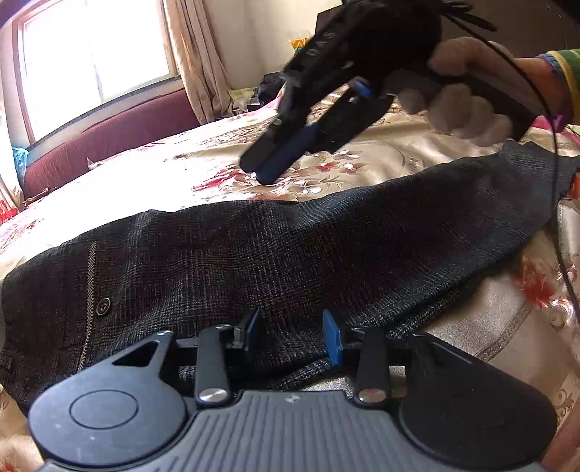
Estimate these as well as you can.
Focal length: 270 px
- What's the depth to the spot at pixel (318, 71) (cm)? Tell me briefly.
- Estimated at 14.0 cm.
- Looking at this photo, what's the depth of the spot at pixel (137, 257) (cm)? Tell me briefly.
- I'd say 18.4 cm.
- From the camera, how far is the spot at pixel (295, 417) (cm)? Tell me briefly.
- 5.3 cm from the camera.
- Does the camera see the spot at pixel (211, 26) from a shorter distance than the spot at pixel (500, 102)?
- No.
- Is the spot at pixel (132, 124) nearer than 100 cm to the camera or not?
- No.
- Quick sanity check: the spot at pixel (384, 156) more than 74 cm out from the camera?
- No.
- Give an estimate of the distance between the spot at pixel (137, 257) and the spot at pixel (384, 156). [cm] Tell me briefly.
- 36.3 cm or so.
